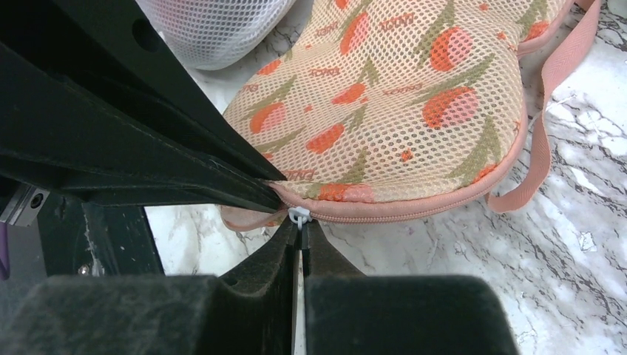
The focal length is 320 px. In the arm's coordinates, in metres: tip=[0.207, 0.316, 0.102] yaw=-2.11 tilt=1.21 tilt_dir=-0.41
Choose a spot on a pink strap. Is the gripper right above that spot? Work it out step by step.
Pink strap: at (565, 59)
Going straight down, the gripper lands at: (345, 241)
Error right in the image ≈ 0.153 m
Error up in the image ≈ 0.109 m
Image right, in the arm's axes = (cos(yaw), sin(yaw)) = (cos(-2.11), sin(-2.11)) = (-0.513, -0.858)
Image up, in the arm's axes = (-sin(yaw), cos(yaw)) = (0.858, -0.513)
Move = error right * image right + error up * image up = 0.153 * (-0.513, -0.858) + 0.109 * (0.858, -0.513) = (0.015, -0.187) m
Goal = tip + move = (0.207, 0.316) + (0.015, -0.187) = (0.222, 0.129) m
Length of the move = sqrt(0.015^2 + (-0.187)^2) = 0.188 m
Lined up (within 0.02 m)? 0.188 >= 0.02, so no
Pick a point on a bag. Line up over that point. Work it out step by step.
Bag: at (381, 114)
Going straight down, the gripper lands at: (345, 241)
Error right in the image ≈ 0.040 m
Error up in the image ≈ 0.050 m
Image right, in the arm's axes = (cos(yaw), sin(yaw)) = (cos(-2.11), sin(-2.11)) = (-0.513, -0.858)
Image up, in the arm's axes = (-sin(yaw), cos(yaw)) = (0.858, -0.513)
Move = error right * image right + error up * image up = 0.040 * (-0.513, -0.858) + 0.050 * (0.858, -0.513) = (0.022, -0.060) m
Goal = tip + move = (0.207, 0.316) + (0.022, -0.060) = (0.229, 0.256) m
Length of the move = sqrt(0.022^2 + (-0.060)^2) = 0.064 m
Lined up to begin with (within 0.02 m)? 0.064 >= 0.02, so no
